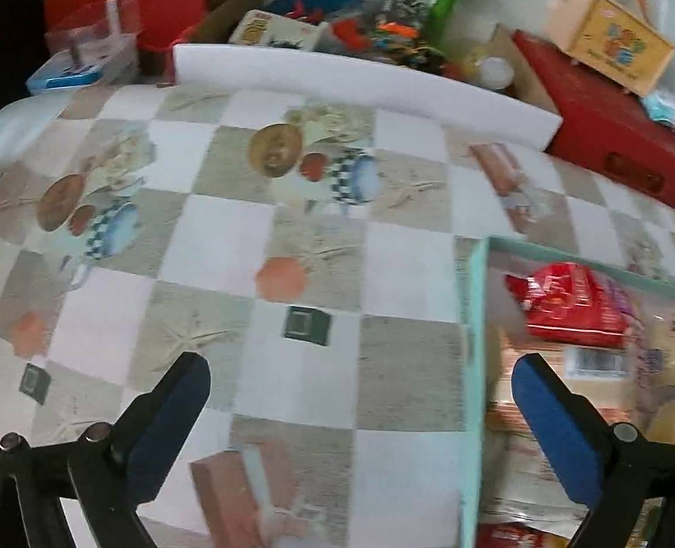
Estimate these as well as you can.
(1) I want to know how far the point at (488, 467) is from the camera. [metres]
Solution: Roughly 0.154 m from the viewpoint.
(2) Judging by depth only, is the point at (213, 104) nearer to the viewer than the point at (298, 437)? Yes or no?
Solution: No
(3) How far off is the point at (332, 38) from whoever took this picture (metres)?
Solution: That's 0.398 m.
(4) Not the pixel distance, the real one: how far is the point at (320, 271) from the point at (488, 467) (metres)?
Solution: Best guess: 0.146 m.
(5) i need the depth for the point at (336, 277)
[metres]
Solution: Estimated at 0.213 m.
